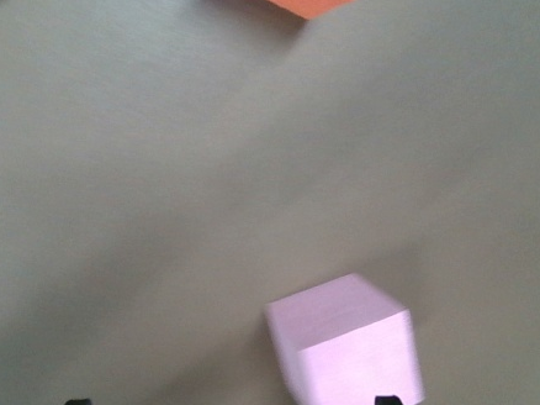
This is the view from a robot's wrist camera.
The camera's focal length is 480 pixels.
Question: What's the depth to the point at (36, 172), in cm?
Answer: about 24.2 cm

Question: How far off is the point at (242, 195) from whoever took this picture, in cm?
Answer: about 27.3 cm

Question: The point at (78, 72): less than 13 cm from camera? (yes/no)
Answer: no

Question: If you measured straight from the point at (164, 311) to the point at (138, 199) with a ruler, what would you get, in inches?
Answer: about 2.7 in

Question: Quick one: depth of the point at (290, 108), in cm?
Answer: about 27.0 cm

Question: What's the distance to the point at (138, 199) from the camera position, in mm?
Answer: about 258 mm

